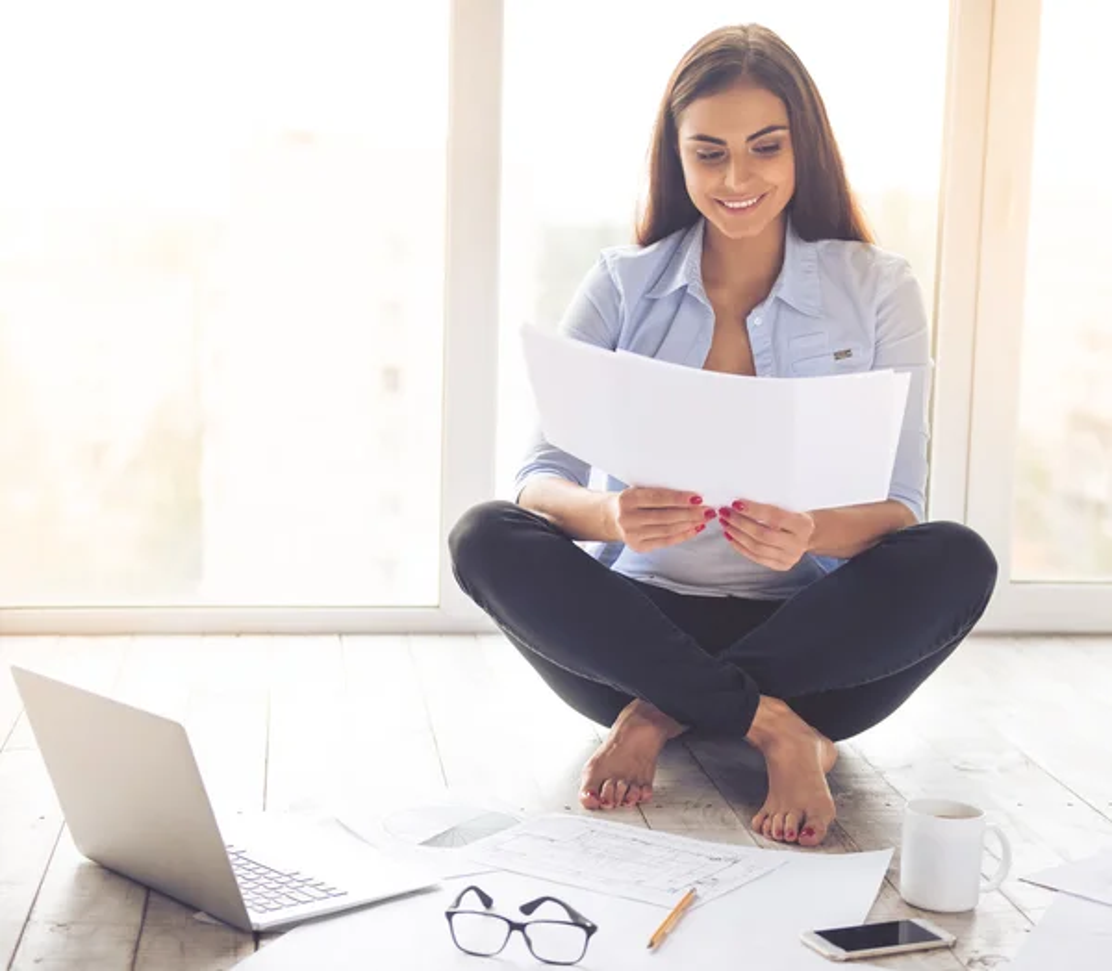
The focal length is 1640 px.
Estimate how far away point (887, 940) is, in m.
1.58
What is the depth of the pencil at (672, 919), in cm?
158.6
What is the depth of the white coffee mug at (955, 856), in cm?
168.8
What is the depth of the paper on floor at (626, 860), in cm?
179.2
